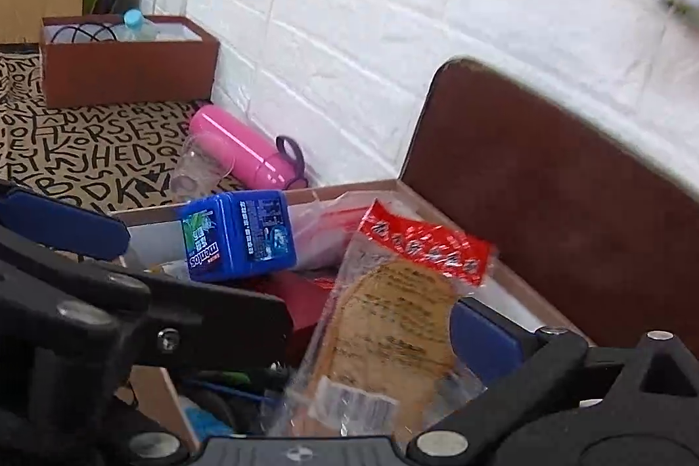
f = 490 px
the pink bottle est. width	7 cm
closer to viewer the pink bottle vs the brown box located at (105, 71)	The pink bottle
